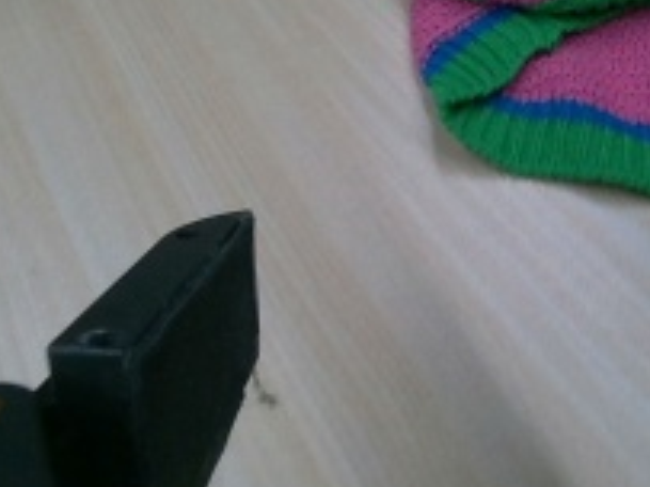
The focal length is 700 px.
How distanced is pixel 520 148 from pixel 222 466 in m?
0.107

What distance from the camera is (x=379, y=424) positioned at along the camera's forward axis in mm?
162

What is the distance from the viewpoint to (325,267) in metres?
0.181

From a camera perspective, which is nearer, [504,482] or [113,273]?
[504,482]

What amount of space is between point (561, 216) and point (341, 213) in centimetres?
5.8

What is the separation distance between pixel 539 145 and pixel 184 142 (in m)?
0.101

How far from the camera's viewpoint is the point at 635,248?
0.167m

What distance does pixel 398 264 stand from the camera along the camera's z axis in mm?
178

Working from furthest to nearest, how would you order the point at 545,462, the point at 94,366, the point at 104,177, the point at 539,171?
the point at 104,177
the point at 539,171
the point at 545,462
the point at 94,366

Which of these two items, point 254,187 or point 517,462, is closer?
point 517,462

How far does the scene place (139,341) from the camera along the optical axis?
0.069 m

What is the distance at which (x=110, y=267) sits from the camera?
0.193 meters

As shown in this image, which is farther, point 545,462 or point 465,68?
point 465,68

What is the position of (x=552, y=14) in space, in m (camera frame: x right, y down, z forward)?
(0.066, -0.067, 0.193)

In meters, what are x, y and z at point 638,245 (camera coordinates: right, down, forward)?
(0.080, 0.001, 0.167)

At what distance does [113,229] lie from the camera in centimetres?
19.8

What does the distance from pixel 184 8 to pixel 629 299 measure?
0.540ft

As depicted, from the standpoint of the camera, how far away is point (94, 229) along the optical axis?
19.9cm

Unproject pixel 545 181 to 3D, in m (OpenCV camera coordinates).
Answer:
(0.059, -0.017, 0.180)

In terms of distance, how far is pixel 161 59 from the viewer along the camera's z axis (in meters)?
0.223

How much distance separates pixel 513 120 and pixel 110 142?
0.381 ft

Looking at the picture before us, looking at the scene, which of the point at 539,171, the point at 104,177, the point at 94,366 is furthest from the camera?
the point at 104,177

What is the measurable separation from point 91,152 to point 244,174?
0.155ft
